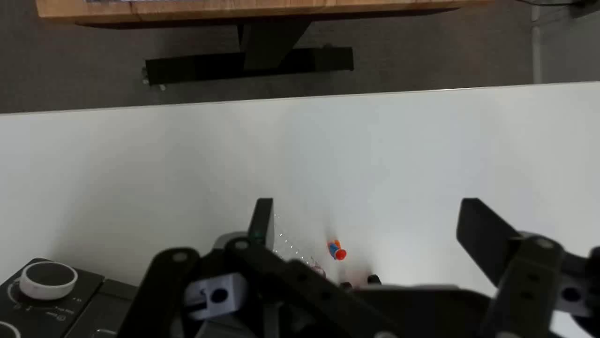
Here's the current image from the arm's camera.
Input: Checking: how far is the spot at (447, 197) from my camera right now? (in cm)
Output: 47.5 cm
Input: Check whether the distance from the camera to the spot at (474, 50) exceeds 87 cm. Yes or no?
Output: yes
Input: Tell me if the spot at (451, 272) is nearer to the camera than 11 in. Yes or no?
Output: no
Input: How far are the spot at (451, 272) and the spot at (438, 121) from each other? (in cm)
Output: 21.3 cm
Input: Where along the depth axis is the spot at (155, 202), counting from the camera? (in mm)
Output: 404 mm
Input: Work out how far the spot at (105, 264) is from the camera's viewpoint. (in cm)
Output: 40.0 cm
